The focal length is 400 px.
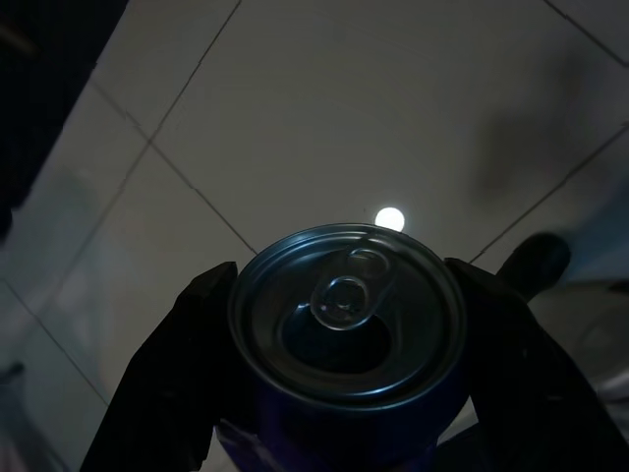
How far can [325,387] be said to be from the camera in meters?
0.067

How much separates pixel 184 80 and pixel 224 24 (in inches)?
4.73

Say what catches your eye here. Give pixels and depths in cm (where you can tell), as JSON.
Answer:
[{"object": "tiled floor", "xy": [296, 98]}, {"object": "can", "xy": [349, 339], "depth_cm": 8.0}]

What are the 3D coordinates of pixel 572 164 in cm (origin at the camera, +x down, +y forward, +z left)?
(-9.2, 51.9, -33.2)

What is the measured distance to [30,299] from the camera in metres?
0.891

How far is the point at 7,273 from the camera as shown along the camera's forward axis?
90.1cm

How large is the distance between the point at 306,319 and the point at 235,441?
28mm

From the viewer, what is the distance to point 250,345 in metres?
0.076

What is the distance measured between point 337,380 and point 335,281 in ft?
0.071

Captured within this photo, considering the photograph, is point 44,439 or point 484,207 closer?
point 484,207

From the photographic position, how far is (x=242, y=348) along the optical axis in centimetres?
7.4

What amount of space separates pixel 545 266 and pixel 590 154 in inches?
6.14

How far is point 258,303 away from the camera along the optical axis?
8.4 centimetres

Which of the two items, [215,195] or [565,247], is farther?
[215,195]

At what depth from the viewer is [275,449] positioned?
0.241 ft

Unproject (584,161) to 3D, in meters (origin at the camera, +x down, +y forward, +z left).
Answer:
(-0.095, 0.515, -0.345)

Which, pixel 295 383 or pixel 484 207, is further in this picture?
pixel 484 207

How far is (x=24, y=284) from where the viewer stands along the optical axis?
893mm
